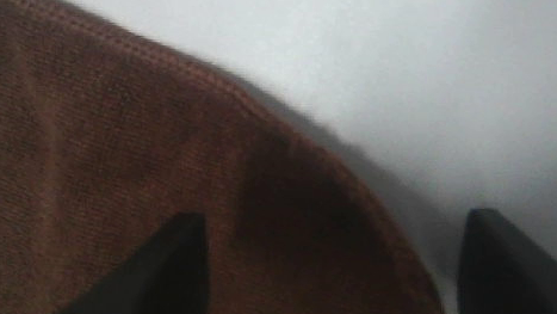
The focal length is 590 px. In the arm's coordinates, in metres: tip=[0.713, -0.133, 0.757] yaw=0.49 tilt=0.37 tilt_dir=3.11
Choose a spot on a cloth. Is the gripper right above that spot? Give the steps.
Cloth: pixel (129, 170)
Spot straight below the gripper: (354, 225)
Offset right in the picture ≈ -0.057 m
Offset up in the picture ≈ 0.008 m
Picture right, in the arm's axes = (cos(yaw), sin(yaw)) = (cos(0.49), sin(0.49)) = (0.882, 0.471)
Picture up, in the arm's axes = (-sin(yaw), cos(yaw)) = (-0.471, 0.882)
Move = offset right · picture right + offset up · picture up = -0.057 · (0.882, 0.471) + 0.008 · (-0.471, 0.882) = (-0.054, -0.020) m
Goal = tip + move = (0.713, -0.133) + (-0.054, -0.020) = (0.659, -0.153) m
Distance to move = √((-0.054)² + (-0.020)²) = 0.058 m
Lined up (within 0.02 m)? 0.058 ≥ 0.02, so no
